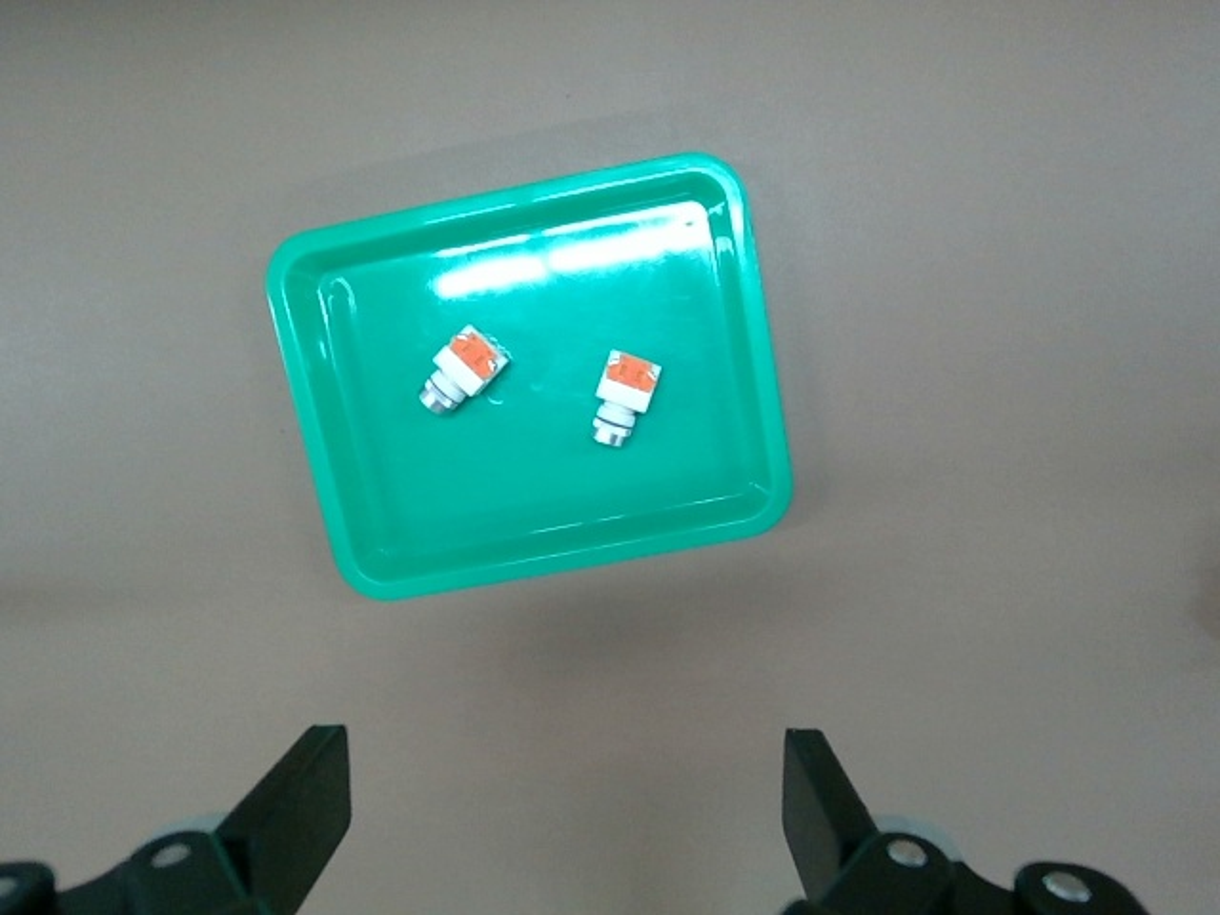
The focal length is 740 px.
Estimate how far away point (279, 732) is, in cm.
57.9
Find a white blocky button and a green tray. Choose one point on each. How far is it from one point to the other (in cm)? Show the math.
White blocky button: pixel (471, 361), depth ~ 49.6 cm
Green tray: pixel (578, 267), depth ~ 52.2 cm
Difference across the image ~ 9.9 cm
Depth difference = 52.2 - 49.6 = 2.6 cm
Distance = sqrt(difference across the image**2 + depth difference**2) = sqrt(9.9**2 + 2.6**2) = 10.2 cm
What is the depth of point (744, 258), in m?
0.49
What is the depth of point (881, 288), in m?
0.52
